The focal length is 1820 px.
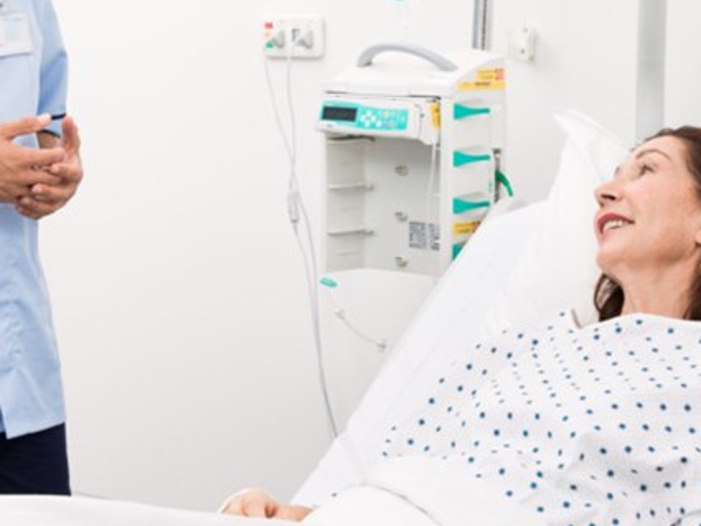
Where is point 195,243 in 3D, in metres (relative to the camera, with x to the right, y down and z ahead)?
(-0.32, -0.04, 3.76)

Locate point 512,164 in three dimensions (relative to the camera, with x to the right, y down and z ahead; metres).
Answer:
(0.29, -0.18, 3.27)

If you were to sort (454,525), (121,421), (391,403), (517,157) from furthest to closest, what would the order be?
(121,421) > (517,157) > (391,403) > (454,525)

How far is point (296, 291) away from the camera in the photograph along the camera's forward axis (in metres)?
3.63

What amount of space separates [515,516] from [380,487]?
178mm

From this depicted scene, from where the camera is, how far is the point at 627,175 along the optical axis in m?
2.38

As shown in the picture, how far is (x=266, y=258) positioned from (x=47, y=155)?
1.36 meters

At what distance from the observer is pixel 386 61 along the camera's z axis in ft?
11.0

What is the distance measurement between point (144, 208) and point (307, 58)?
0.55 metres

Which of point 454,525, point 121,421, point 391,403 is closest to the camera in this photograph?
point 454,525

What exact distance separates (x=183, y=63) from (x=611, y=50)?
38.9 inches

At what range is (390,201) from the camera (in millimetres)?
3035

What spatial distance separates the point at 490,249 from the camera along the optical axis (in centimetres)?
278

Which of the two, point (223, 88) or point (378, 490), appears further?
point (223, 88)

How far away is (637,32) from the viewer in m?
2.94

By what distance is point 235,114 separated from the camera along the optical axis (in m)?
3.66

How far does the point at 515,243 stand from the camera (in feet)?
9.07

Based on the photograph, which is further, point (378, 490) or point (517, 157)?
point (517, 157)

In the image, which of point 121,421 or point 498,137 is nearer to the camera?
point 498,137

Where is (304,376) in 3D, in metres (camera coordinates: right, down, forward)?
(-0.09, 0.23, 3.64)

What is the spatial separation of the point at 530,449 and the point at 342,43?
1519 mm

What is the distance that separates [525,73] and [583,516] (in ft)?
4.40

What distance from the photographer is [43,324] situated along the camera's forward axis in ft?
8.28
